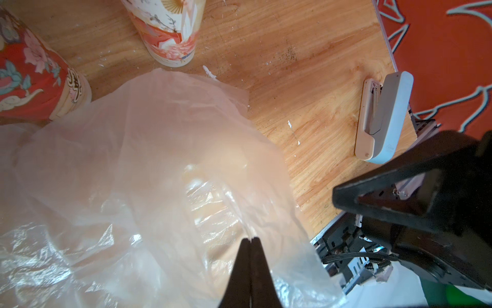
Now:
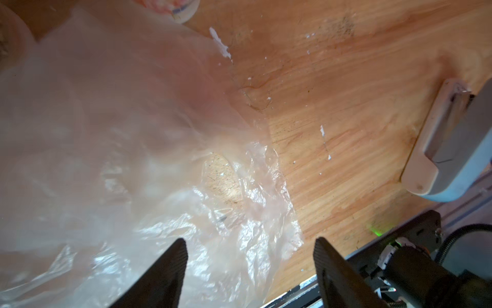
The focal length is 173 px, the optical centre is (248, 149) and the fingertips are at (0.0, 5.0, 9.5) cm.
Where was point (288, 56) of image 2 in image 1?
[257, 77]
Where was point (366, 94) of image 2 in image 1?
[314, 96]
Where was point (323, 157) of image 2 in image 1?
[294, 143]
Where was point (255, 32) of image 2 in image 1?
[232, 65]
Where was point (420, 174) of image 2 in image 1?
[365, 145]
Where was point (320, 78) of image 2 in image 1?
[281, 89]
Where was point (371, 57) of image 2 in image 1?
[312, 72]
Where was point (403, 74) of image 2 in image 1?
[336, 80]
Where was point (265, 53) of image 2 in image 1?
[241, 77]
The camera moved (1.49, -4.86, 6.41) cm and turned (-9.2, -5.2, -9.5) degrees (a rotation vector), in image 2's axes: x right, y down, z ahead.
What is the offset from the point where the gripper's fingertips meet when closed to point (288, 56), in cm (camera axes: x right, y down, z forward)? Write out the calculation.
In image 1: (257, 77)
Lens distortion: small, but non-square pixels can throw off triangulation
Estimated depth: about 17.7 cm
Right of the camera: about 4.1 cm
Down from the camera: about -8.9 cm
From the fingertips = (right, down, depth) - fingertips = (4.1, -8.9, 17.7) - (0.0, 5.0, 9.5) = (4.1, -13.9, 8.2) cm
Is that point where the fingertips would close? no
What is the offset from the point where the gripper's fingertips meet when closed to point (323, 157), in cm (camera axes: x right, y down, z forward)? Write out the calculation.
In image 1: (294, 143)
Lens distortion: small
Corrected for the turn = (294, 143) rotated by (9.2, 5.2, 9.5) degrees = (315, 124)
Shift in y = 124 - 157 = -33 px
Pixels from centre = 124 - 149 = -25 px
Depth = (focal length * move down - pixels from centre * move ahead) / shift = (173 * (-4.86) - (-25) * 6.41) / (-33) = (-840.78 - (-160.25)) / (-33) = -680.53 / (-33) = 20.6 cm
Right of the camera = (x - centre x) * depth / focal length = (323 - 248) * 20.6 / 173 = 8.9 cm
Down from the camera = (y - centre y) * depth / focal length = (157 - 149) * 20.6 / 173 = 1.0 cm
From the fingertips = (right, down, depth) - fingertips = (8.9, 1.0, 20.6) - (0.0, 5.0, 9.5) = (8.9, -4.0, 11.1) cm
Is that point where the fingertips would close? no
